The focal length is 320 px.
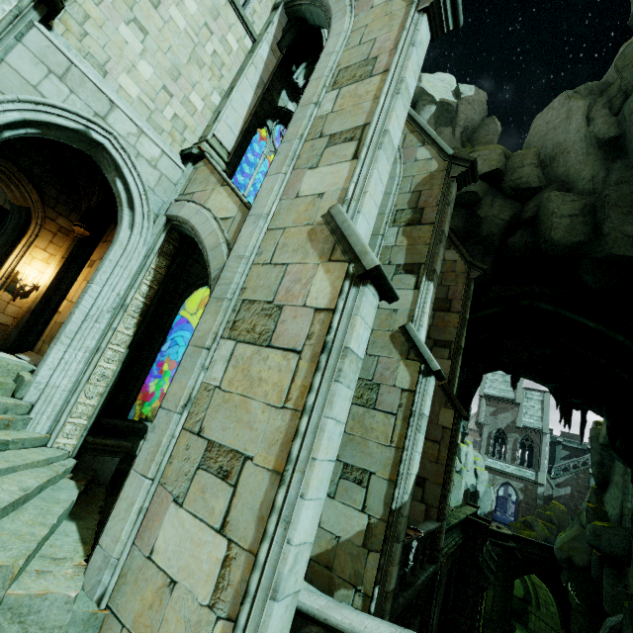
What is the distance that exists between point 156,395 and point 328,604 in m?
10.2

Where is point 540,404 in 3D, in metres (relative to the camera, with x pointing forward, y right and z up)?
(45.75, 32.38, -12.65)

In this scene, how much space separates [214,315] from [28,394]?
427cm

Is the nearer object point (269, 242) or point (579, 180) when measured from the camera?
point (269, 242)

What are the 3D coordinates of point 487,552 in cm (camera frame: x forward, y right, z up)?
(2264, 1220, -1687)

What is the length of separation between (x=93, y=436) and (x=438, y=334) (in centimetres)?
1212

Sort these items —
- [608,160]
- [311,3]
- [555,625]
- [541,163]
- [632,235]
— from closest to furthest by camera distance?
[311,3], [632,235], [608,160], [541,163], [555,625]

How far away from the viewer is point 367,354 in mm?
8172

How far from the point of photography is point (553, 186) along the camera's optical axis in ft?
44.9

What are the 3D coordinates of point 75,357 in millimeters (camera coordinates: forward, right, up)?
(6367, -4845, -826)

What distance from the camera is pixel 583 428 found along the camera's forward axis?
19.8 meters

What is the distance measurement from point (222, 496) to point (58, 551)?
2.53 m

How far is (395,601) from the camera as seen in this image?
6848 millimetres

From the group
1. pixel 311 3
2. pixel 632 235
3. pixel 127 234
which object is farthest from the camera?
pixel 632 235

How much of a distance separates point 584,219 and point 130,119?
15.3 m

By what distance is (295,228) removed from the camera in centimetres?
501

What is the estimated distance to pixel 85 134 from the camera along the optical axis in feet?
20.4

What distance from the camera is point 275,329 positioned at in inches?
169

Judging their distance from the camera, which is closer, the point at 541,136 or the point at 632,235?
the point at 632,235

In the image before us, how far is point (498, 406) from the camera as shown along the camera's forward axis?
46.8m

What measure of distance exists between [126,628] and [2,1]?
29.5 ft

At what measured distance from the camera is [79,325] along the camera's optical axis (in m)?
6.57

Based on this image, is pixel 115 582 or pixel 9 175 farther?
pixel 9 175
